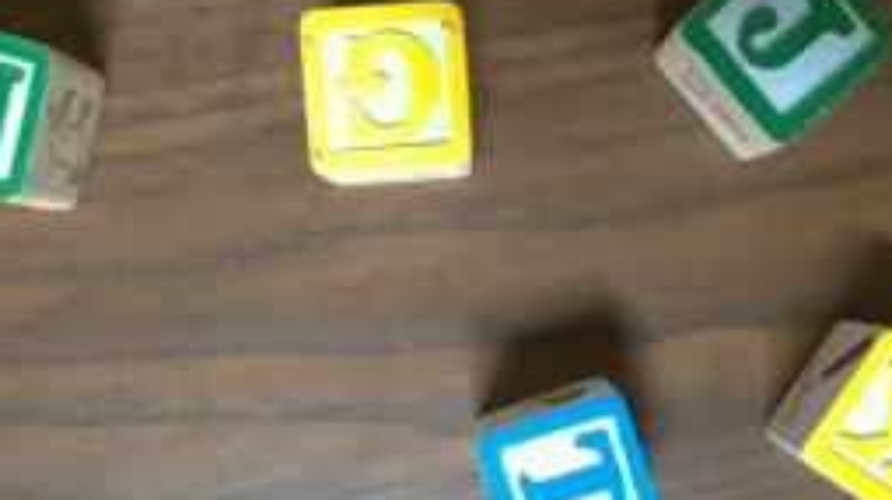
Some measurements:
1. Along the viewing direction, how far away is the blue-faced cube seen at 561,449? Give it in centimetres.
21.7 cm from the camera.
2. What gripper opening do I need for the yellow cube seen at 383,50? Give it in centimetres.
Just about 3.0 cm.
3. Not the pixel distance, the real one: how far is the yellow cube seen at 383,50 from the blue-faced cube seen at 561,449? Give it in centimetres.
That's roughly 8.1 cm.
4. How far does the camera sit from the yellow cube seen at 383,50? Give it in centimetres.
Around 20.9 cm.
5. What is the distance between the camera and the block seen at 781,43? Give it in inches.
It's roughly 8.2 in from the lens.
